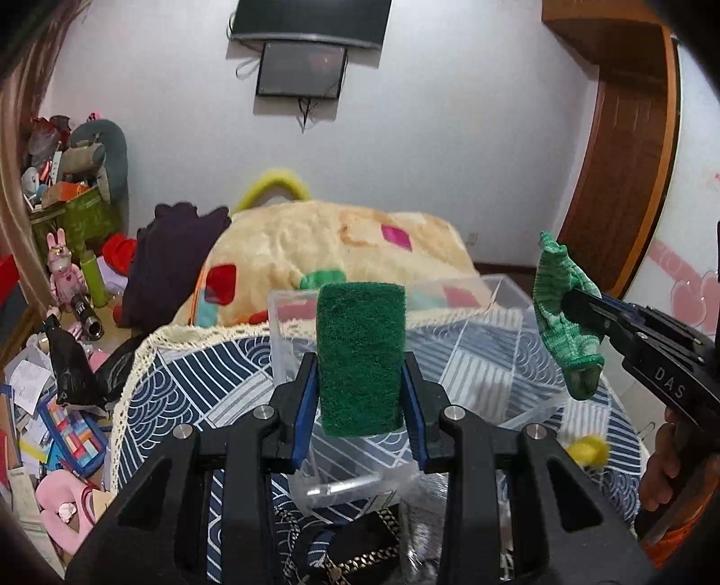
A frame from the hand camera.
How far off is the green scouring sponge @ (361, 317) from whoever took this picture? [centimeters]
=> The green scouring sponge @ (361, 317) is at a depth of 10.2 centimeters.
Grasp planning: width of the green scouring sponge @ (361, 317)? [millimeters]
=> In reality, the green scouring sponge @ (361, 317) is 32 millimeters wide.
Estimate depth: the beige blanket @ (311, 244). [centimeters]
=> The beige blanket @ (311, 244) is at a depth of 61.8 centimeters.
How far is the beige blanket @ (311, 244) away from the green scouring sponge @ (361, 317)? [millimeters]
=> The 3D distance between the beige blanket @ (311, 244) and the green scouring sponge @ (361, 317) comes to 541 millimeters.
